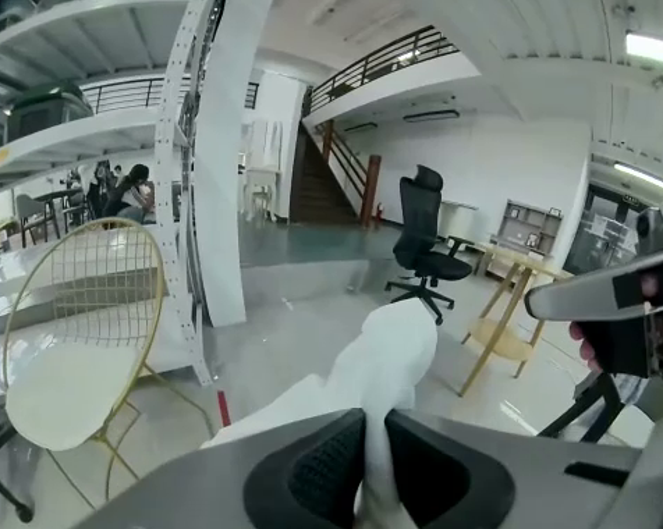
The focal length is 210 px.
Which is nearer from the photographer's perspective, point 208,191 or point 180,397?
point 180,397

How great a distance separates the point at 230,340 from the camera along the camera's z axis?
3.614 feet

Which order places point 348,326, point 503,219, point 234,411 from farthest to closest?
point 503,219 → point 348,326 → point 234,411

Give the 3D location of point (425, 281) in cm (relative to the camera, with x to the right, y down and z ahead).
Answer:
(77.4, 12.9, 162.7)

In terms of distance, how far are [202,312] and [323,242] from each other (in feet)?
4.366

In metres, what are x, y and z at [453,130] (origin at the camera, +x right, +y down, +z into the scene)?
(2.125, -2.617, 3.308)

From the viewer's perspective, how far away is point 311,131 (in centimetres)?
568.4

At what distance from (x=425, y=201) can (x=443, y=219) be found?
2.335 metres

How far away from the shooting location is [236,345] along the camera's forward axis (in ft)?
3.484

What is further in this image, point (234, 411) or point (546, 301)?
point (234, 411)

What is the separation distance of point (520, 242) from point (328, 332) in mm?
3164

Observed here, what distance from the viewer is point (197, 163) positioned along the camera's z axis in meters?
0.916

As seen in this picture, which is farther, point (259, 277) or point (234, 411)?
point (259, 277)

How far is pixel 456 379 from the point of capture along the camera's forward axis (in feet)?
2.909

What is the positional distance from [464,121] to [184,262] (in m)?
4.531

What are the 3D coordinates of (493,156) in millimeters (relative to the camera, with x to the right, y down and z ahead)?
(2516, -1896, 2729)

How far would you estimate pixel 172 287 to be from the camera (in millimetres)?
640

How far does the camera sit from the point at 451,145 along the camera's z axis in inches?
132.92

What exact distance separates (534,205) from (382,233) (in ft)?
7.842

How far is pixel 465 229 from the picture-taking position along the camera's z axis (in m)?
2.909

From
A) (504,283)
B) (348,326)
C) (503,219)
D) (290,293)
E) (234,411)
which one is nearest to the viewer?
(234,411)

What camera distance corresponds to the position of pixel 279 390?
0.816 meters

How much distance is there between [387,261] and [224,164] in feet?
4.872
